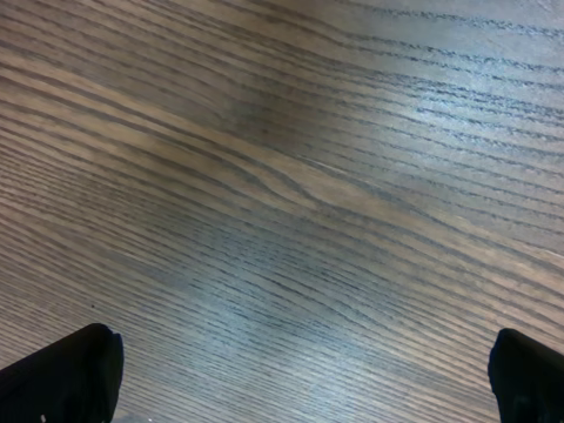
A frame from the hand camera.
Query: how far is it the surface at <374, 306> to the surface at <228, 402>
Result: 94 mm
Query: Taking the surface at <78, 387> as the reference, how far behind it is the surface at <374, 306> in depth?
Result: 89 mm
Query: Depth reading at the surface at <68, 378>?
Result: 80 mm
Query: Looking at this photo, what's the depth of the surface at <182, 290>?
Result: 185 mm
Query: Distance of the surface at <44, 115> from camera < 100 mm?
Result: No
